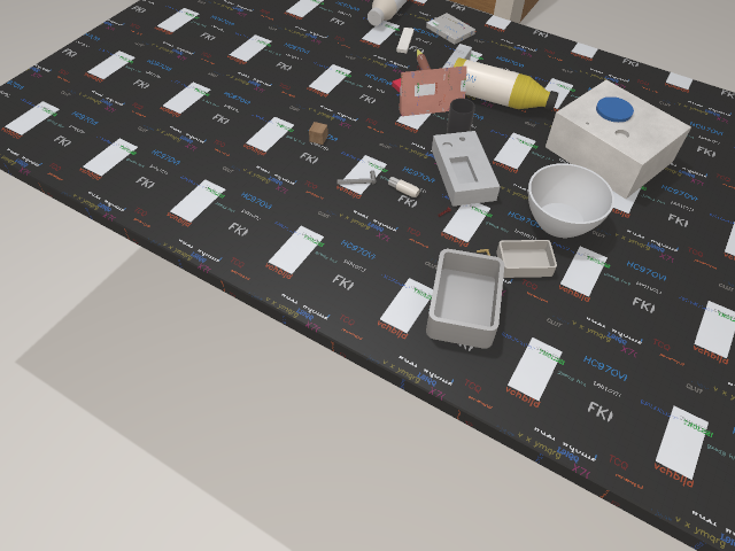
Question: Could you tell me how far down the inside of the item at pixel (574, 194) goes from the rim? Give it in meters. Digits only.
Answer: 0.055

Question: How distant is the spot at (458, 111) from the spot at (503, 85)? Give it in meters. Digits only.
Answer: 0.096

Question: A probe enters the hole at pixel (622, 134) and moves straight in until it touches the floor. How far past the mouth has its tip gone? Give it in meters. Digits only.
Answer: 0.007

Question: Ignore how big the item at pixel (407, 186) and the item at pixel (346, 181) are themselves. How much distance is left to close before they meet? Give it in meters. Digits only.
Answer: 0.019

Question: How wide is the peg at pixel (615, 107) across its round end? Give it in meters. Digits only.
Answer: 0.055

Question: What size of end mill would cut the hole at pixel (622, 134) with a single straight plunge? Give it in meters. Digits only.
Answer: 0.021

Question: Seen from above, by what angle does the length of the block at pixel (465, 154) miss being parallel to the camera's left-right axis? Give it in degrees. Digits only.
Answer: 79

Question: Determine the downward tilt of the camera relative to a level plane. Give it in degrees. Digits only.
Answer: 53

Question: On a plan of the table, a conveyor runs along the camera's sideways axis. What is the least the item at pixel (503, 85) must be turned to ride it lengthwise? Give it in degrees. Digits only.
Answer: 24

